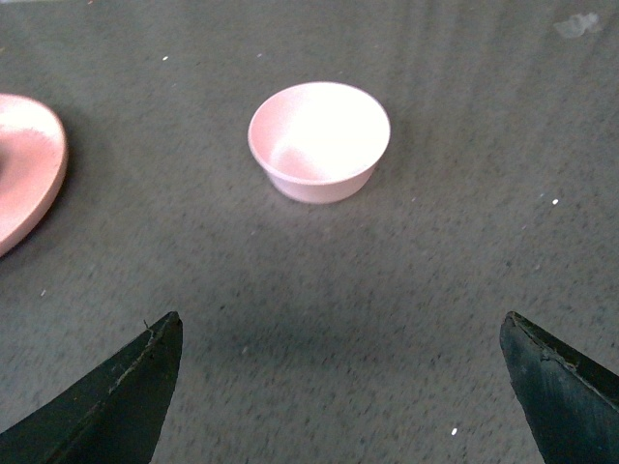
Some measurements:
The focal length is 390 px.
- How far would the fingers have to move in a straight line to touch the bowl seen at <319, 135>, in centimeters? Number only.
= 30.5
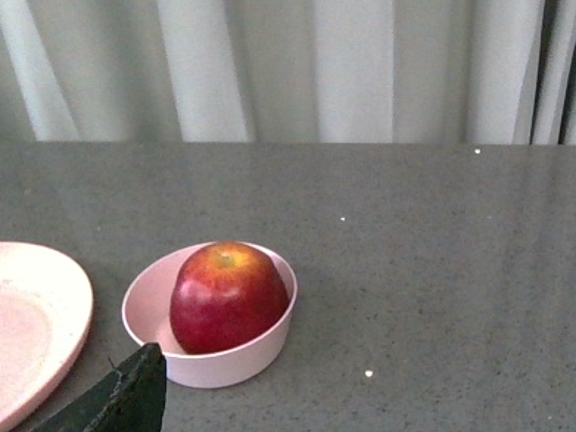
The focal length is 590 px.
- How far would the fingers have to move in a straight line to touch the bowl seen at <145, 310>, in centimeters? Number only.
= 35.6
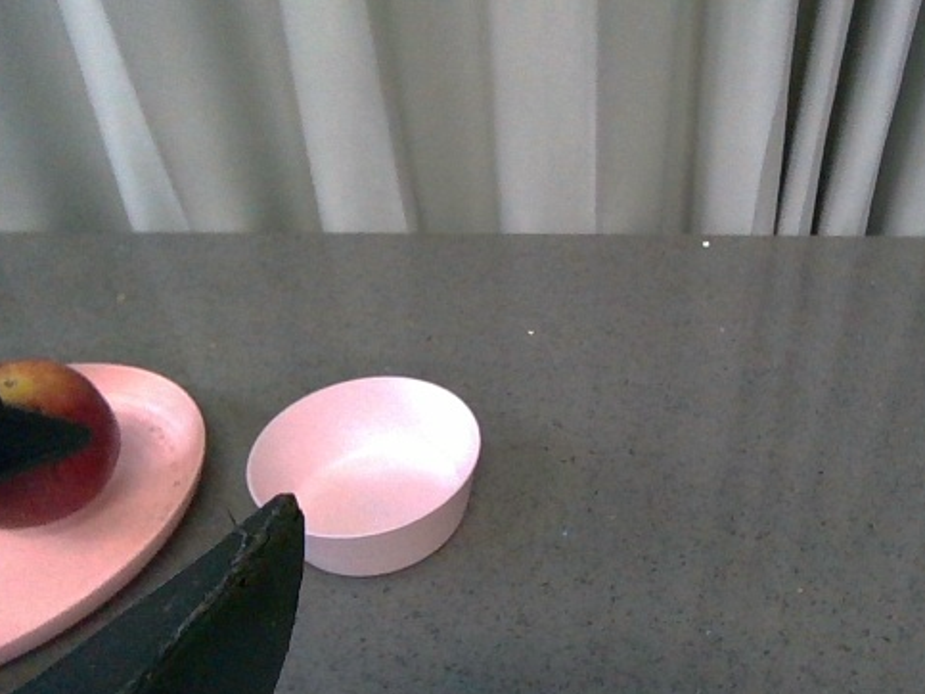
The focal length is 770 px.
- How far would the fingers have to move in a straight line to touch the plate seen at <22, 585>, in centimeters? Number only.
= 40.0
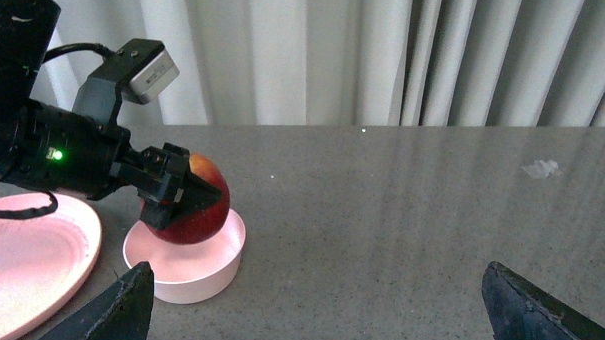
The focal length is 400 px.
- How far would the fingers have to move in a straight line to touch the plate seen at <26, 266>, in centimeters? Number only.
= 43.3
